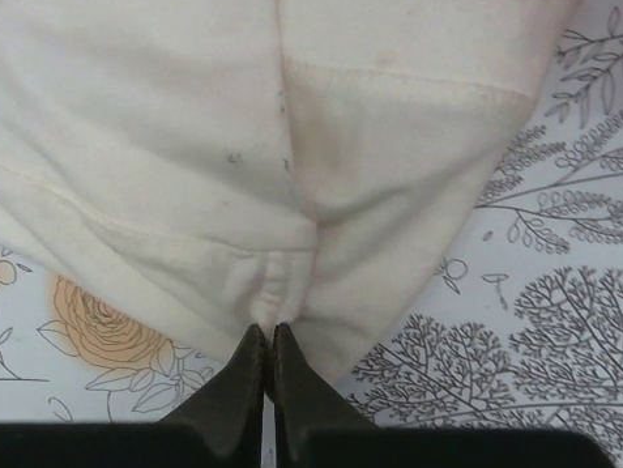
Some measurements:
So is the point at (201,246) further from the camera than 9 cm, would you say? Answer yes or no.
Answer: yes
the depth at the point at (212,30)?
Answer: 13.8 cm
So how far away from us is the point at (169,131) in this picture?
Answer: 14.0 cm
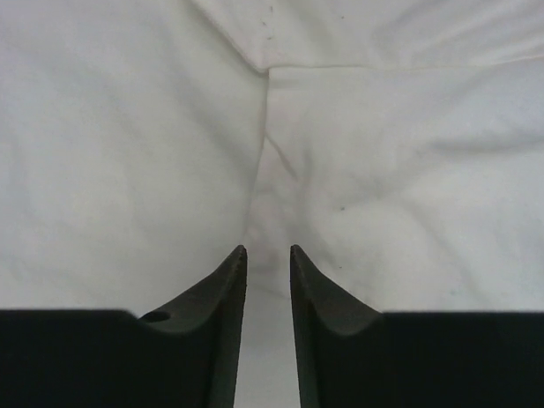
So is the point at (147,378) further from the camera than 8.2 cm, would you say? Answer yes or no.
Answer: no
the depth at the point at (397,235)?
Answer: 17.7 cm
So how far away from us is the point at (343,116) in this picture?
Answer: 16.7 cm
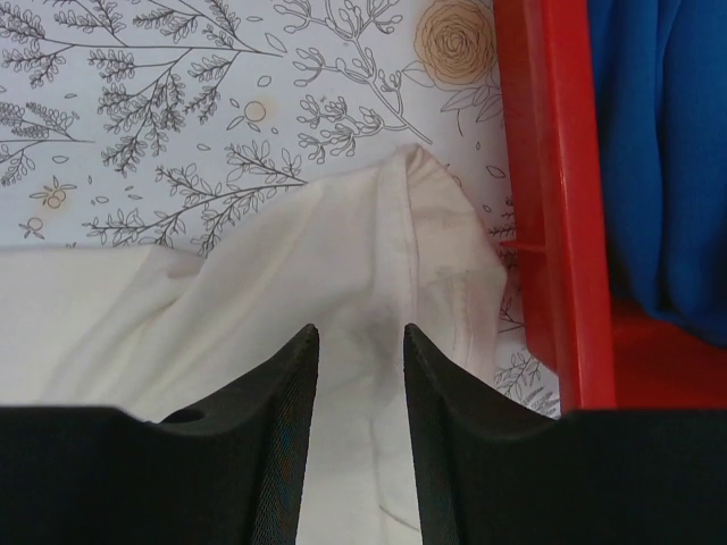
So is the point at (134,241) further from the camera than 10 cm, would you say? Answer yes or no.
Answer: yes
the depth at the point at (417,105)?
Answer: 20.3 cm
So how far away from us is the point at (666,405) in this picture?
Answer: 16.3 cm
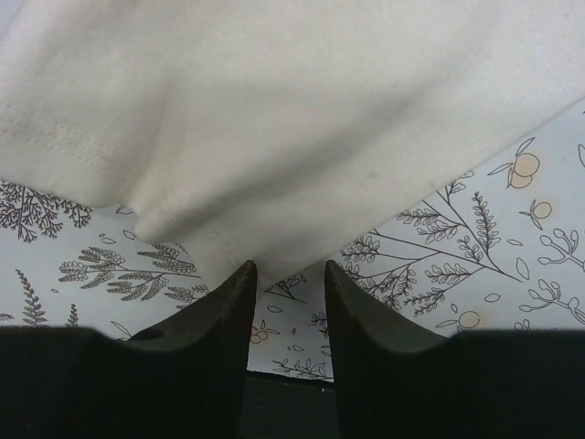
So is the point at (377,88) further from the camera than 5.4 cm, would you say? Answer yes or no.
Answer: yes
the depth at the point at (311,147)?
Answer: 13.2 cm
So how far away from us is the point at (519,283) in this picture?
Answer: 15.0 cm
